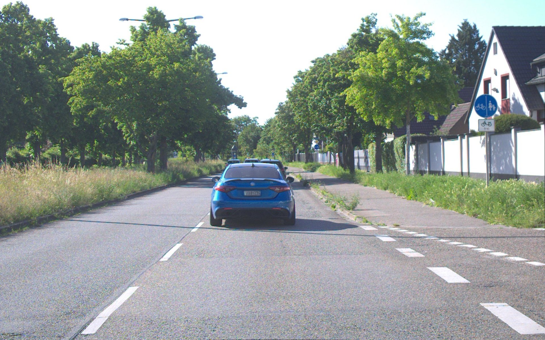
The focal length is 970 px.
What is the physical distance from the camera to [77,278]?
12.3 meters

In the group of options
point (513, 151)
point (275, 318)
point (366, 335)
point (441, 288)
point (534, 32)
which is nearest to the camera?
point (366, 335)

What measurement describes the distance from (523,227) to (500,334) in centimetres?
1104

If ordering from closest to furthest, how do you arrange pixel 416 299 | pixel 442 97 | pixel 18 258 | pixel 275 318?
1. pixel 275 318
2. pixel 416 299
3. pixel 18 258
4. pixel 442 97

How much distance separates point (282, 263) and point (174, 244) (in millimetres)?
4055

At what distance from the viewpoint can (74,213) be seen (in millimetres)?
25664

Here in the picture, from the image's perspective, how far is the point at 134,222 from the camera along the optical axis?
23068 mm

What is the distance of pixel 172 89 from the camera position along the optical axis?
60328mm

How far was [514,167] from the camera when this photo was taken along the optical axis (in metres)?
35.4

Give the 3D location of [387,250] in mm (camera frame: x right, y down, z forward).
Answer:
(1826, 1310, 15203)

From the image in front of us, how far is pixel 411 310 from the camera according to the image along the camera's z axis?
916 centimetres

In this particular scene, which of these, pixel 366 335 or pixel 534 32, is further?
pixel 534 32

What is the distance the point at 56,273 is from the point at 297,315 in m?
4.95

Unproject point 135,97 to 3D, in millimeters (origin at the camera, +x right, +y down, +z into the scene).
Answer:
(-9088, -4592, 65365)

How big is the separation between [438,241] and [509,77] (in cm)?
3652

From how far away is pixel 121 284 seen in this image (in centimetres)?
1160

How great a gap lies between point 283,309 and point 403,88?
2961 cm

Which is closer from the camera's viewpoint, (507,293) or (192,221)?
(507,293)

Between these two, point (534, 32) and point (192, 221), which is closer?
point (192, 221)

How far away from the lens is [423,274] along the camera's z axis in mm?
11638

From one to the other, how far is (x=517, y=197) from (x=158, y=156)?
137 ft

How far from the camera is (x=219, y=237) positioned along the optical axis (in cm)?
1854

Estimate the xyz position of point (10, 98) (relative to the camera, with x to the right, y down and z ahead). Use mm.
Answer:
(-19571, -5096, 73122)
